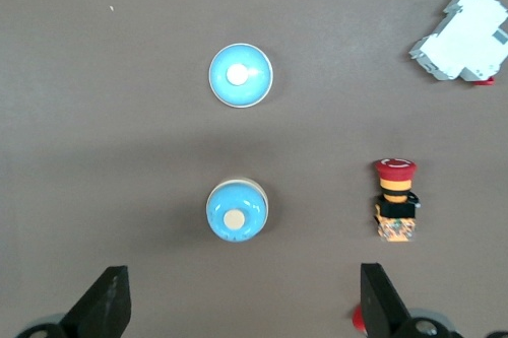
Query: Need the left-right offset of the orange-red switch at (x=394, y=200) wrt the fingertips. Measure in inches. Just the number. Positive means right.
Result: 5.2
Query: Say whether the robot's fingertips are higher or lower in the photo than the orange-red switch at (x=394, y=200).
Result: lower
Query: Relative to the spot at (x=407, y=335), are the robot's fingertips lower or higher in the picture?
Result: higher
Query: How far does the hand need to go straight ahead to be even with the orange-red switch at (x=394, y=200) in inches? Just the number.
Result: 8.3
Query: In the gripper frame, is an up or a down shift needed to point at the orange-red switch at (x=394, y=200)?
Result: down
